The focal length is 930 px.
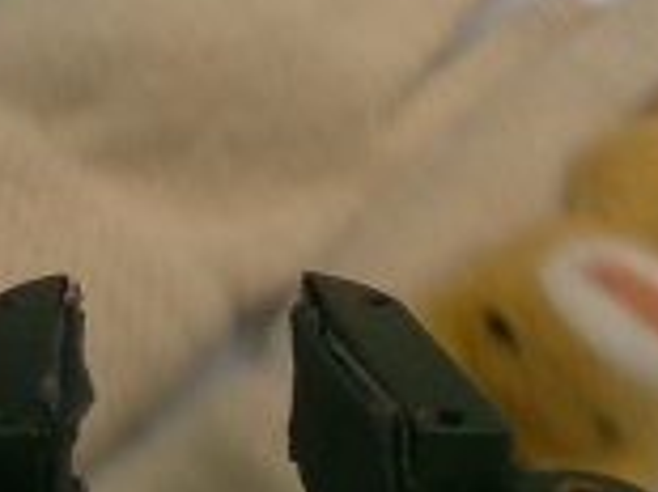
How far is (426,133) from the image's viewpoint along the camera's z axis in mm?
184

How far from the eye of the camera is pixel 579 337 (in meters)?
0.137

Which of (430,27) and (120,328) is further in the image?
(430,27)

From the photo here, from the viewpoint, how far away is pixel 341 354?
0.299 feet

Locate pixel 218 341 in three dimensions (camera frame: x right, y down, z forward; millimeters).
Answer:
(-18, 16, 150)

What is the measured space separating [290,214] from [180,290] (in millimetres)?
27

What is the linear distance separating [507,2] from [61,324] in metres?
0.155

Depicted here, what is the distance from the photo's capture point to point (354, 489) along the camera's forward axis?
0.085 metres

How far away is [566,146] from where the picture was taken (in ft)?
0.588

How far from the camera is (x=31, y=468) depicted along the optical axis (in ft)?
0.229

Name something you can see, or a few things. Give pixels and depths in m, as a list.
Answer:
- blurred cream gloves (231, 91): 0.168 m

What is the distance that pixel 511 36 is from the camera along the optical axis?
0.671 feet

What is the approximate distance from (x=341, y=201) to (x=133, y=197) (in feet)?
0.124

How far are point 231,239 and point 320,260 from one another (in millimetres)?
16

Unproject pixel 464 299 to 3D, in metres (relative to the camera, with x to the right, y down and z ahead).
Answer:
(0.019, 0.008, 0.145)

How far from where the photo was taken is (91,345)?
0.141 meters
